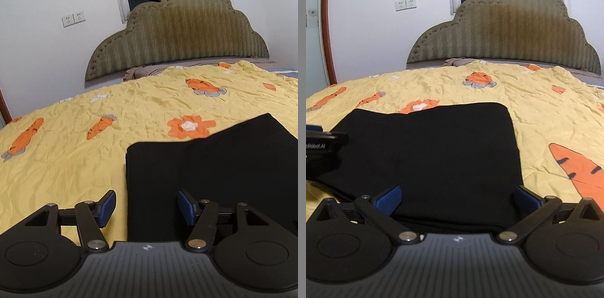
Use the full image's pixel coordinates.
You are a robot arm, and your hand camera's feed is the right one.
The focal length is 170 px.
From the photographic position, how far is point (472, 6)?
1011 millimetres

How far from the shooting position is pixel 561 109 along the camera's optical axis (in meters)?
0.333

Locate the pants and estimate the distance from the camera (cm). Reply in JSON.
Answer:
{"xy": [429, 156], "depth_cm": 19.0}

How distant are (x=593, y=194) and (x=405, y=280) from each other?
0.214 meters

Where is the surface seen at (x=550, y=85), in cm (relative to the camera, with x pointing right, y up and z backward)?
(32.2, 21.3, -48.2)

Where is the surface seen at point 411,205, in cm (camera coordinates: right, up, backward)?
(-3.4, -4.3, -12.5)

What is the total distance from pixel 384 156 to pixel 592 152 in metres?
0.306

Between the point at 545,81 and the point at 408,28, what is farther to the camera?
the point at 408,28

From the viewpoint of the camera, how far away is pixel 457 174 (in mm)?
165

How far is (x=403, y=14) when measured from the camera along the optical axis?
3.370 ft

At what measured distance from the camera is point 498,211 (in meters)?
0.123

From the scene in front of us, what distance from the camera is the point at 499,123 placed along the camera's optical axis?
0.797 ft

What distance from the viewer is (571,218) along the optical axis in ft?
0.198

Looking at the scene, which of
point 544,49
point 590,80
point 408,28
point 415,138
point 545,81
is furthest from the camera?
point 544,49

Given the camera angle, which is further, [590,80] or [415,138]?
[590,80]

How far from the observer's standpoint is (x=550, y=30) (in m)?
1.126

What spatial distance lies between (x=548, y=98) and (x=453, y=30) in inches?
44.75

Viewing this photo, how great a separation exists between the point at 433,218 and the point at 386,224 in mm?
57
